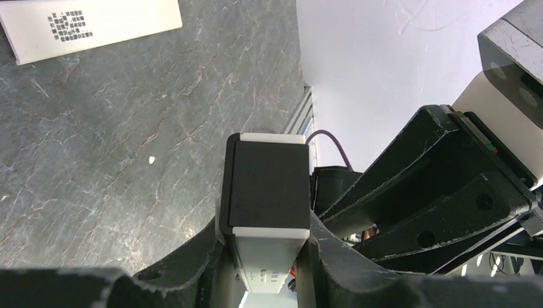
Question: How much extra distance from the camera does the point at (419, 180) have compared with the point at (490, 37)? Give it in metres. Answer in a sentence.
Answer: Relative to the point at (490, 37), the point at (419, 180) is further back by 0.051 m.

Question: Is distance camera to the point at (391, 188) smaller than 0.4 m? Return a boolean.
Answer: true

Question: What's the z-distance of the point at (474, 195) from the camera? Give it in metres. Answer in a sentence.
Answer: The scene depth at the point at (474, 195) is 0.151 m.

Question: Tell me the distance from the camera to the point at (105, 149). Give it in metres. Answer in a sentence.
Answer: The distance from the camera to the point at (105, 149) is 0.227 m.

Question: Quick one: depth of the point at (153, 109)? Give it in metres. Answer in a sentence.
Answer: The point at (153, 109) appears at a camera distance of 0.270 m.

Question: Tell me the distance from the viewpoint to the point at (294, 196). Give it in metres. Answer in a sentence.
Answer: The scene depth at the point at (294, 196) is 0.084 m.

